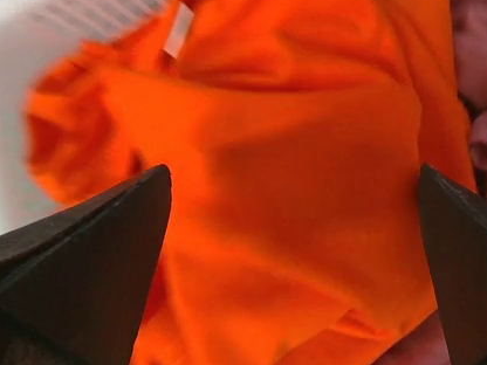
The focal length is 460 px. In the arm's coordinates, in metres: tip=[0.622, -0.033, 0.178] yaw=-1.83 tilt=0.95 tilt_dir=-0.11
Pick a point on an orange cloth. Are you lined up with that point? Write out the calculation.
Orange cloth: at (294, 119)
Where the gripper would land if it went straight down: (299, 175)
Offset right in the picture ≈ -0.002 m
Offset up in the picture ≈ 0.020 m
Picture right, in the arm's axes = (cos(yaw), sin(yaw)) = (cos(-1.83), sin(-1.83)) = (-0.256, -0.967)
Picture up, in the arm's axes = (-sin(yaw), cos(yaw)) = (0.967, -0.256)
Move = offset right × picture right + offset up × picture up = -0.002 × (-0.256, -0.967) + 0.020 × (0.967, -0.256) = (0.020, -0.003) m
New position = tip + move = (0.622, -0.033) + (0.020, -0.003) = (0.642, -0.036) m
Distance to move = √(0.020² + (-0.003)²) = 0.02022 m
Lined up (within 0.02 m)? 0.02022 ≥ 0.02, so no
